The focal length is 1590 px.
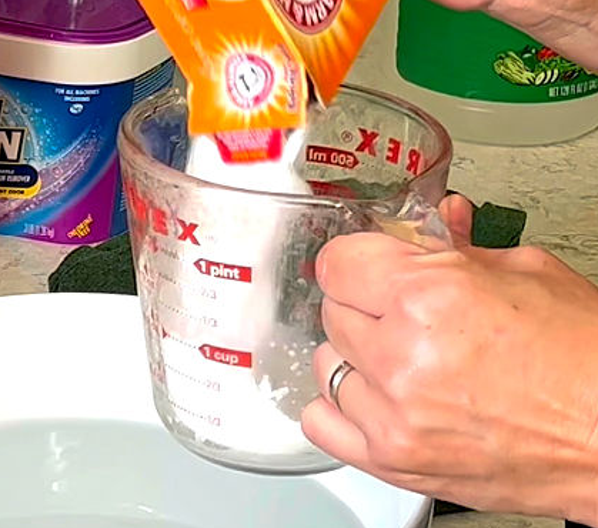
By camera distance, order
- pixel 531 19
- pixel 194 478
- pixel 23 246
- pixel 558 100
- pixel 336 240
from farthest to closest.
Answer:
pixel 558 100, pixel 23 246, pixel 531 19, pixel 194 478, pixel 336 240

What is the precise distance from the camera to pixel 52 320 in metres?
0.79

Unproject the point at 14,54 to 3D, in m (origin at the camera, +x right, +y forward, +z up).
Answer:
(-0.19, 1.06, 0.14)

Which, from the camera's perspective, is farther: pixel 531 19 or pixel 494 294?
pixel 531 19

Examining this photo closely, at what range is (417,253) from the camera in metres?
0.63

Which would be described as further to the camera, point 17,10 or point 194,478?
point 17,10

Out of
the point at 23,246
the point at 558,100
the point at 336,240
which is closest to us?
the point at 336,240

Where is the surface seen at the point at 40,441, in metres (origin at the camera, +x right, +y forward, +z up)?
(-0.13, 0.78, -0.09)

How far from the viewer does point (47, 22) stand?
1.11 meters

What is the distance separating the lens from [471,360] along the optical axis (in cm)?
63

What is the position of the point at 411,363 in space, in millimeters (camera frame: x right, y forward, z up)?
(44, 632, -39)

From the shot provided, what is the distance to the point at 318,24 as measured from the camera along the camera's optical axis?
0.62 m

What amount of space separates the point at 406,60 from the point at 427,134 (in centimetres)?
67

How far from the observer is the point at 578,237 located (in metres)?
1.19

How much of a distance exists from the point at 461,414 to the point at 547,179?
66 cm

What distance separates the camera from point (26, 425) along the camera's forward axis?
787 mm

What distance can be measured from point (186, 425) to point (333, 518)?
0.28 feet

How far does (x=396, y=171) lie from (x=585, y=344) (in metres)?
0.13

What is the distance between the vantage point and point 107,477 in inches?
29.6

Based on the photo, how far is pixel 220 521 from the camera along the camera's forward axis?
721 mm

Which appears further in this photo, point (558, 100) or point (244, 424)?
point (558, 100)

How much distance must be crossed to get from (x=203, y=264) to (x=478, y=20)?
2.28 feet

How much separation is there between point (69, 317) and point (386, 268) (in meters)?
0.23
